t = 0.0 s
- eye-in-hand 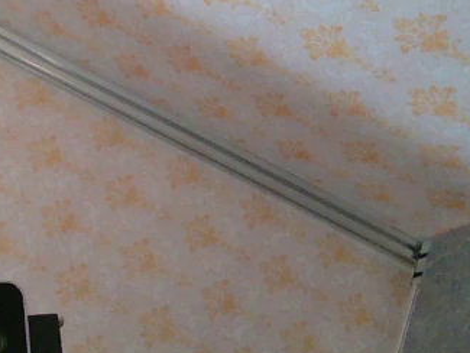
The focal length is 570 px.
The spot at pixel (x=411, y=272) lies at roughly 87cm from the camera.
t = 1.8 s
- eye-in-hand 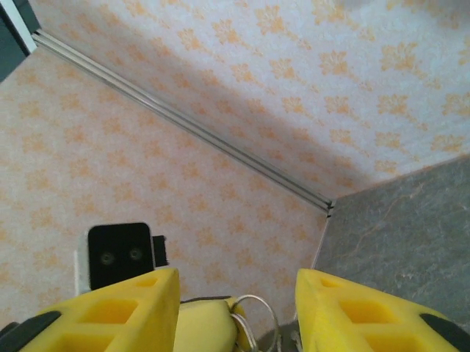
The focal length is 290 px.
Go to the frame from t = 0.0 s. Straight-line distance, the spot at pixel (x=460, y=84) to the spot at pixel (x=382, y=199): 27cm.
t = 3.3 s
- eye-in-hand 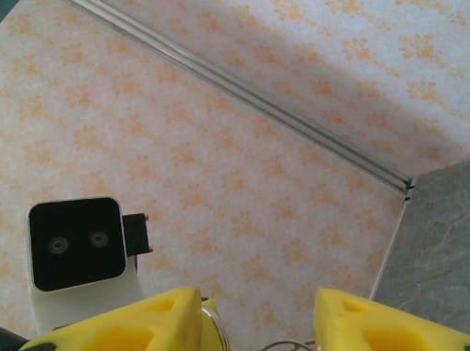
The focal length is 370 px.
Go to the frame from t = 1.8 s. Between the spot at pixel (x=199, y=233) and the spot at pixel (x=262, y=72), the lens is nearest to the spot at pixel (x=262, y=72).
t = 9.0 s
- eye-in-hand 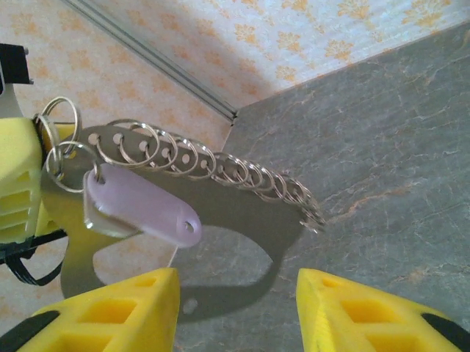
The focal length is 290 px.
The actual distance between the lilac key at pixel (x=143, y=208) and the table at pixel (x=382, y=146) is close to 37cm.
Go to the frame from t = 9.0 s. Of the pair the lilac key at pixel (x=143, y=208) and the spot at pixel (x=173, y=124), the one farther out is the spot at pixel (x=173, y=124).
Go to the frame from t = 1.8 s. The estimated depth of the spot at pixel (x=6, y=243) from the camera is 63cm.
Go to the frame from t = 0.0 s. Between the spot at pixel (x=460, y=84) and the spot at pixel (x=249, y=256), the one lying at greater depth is the spot at pixel (x=249, y=256).
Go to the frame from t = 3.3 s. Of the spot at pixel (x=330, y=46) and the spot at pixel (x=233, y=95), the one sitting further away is the spot at pixel (x=233, y=95).
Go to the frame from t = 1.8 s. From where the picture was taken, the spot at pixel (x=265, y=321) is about 76cm away.
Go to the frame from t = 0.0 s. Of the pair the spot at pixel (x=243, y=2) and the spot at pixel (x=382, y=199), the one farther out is the spot at pixel (x=382, y=199).
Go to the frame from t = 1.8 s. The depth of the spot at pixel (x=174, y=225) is 75cm.
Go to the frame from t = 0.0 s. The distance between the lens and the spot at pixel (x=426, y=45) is 53cm.
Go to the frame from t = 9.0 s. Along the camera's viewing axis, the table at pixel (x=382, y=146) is 39cm out.
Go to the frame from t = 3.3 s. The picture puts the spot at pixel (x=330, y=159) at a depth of 83cm.
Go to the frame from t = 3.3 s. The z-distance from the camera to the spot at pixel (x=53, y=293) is 18cm.
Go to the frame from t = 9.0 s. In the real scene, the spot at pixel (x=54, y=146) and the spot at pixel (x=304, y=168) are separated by 43cm, point to point.
